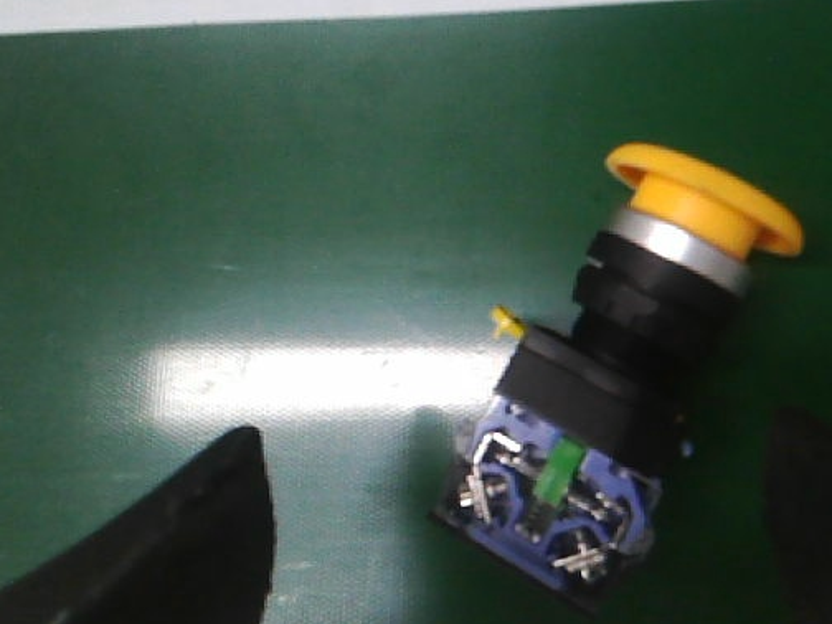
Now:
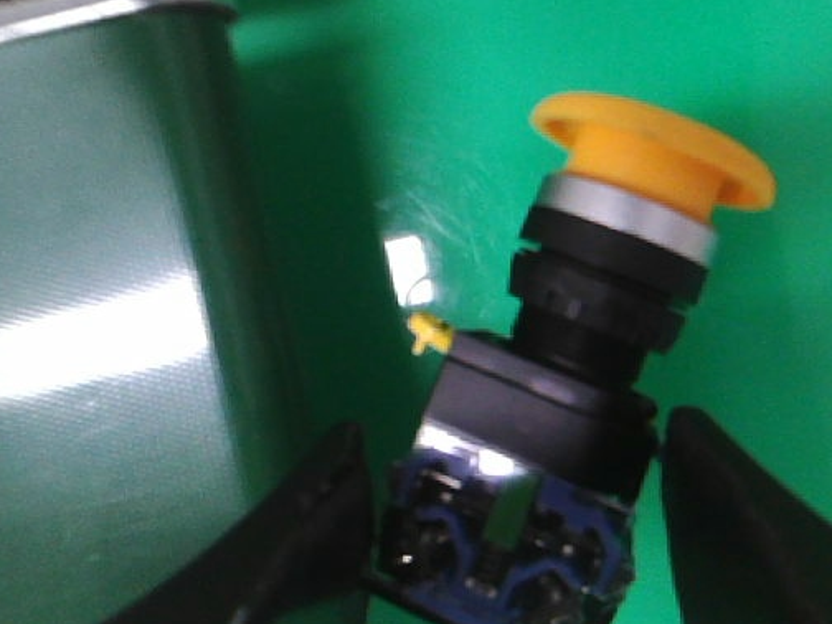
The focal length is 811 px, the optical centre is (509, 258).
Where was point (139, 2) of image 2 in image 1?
out of view
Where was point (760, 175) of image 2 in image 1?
moved
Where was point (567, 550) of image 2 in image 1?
moved
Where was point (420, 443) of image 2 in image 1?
on the gripper
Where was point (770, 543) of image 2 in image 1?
on the gripper
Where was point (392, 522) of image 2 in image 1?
on the gripper
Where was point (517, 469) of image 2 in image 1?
moved
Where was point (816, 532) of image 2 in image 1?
on the gripper
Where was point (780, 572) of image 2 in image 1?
on the gripper
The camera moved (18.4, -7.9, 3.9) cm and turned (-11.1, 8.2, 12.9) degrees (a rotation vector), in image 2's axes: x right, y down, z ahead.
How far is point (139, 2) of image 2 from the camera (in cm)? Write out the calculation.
Match in image 1: out of view, so can't triangulate
Depth ≈ 13.5 cm
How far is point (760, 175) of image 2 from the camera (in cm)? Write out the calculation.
Match in image 1: it moved, so can't triangulate
Depth ≈ 11.6 cm
